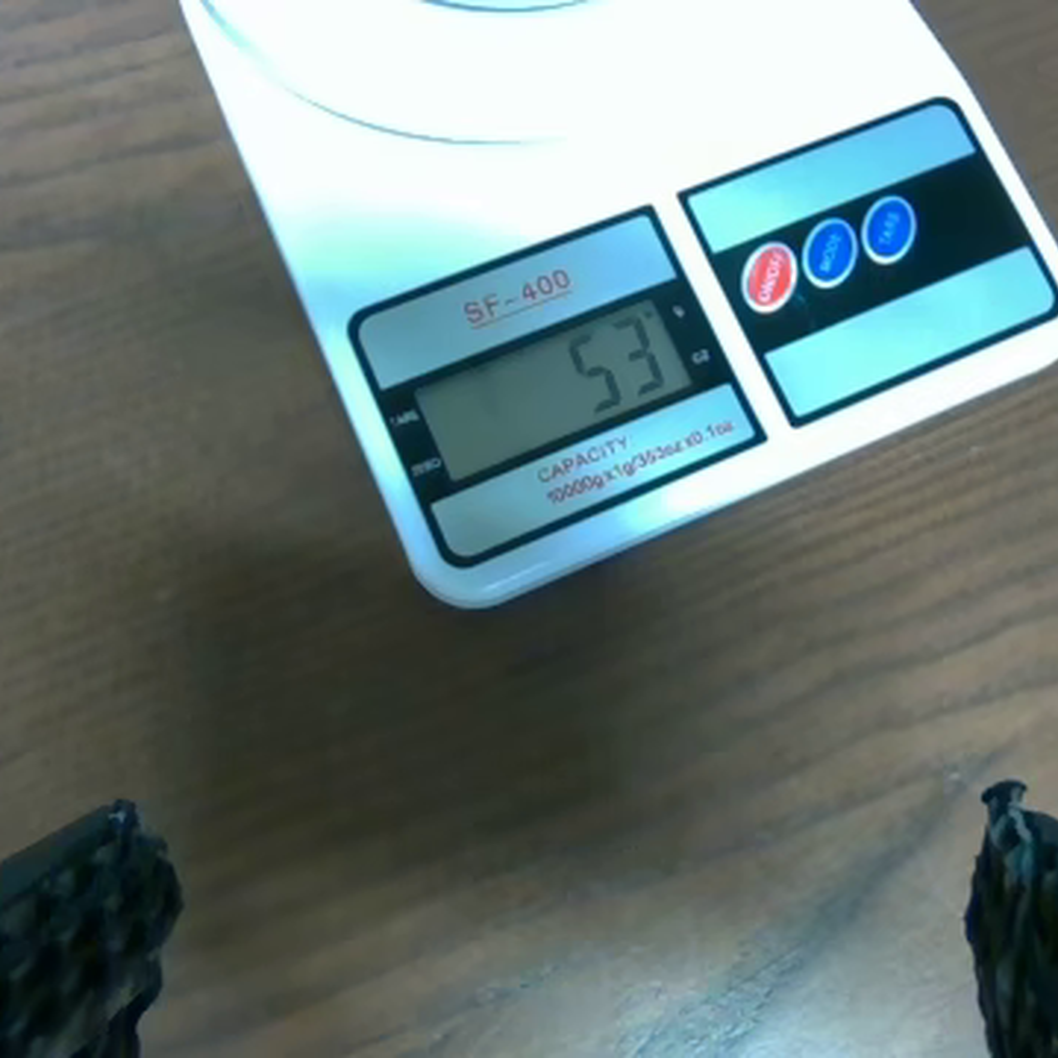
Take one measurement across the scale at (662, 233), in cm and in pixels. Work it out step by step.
True size ≈ 15.1 cm
Edge pixels: (310, 314), (942, 52)
Size in the image = √((942 - 310)² + (314 - 52)²) = 684 px
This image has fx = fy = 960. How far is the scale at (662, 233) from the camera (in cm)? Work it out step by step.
Depth = focal length · true size / size in the image = 960 · 15.1 / 684 = 21.2 cm
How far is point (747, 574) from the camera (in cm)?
19.8
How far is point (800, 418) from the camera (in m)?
0.192
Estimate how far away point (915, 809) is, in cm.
18.5
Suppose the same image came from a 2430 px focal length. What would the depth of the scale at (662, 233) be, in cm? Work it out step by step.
Depth = focal length · true size / size in the image = 2430 · 15.1 / 684 = 53.6 cm
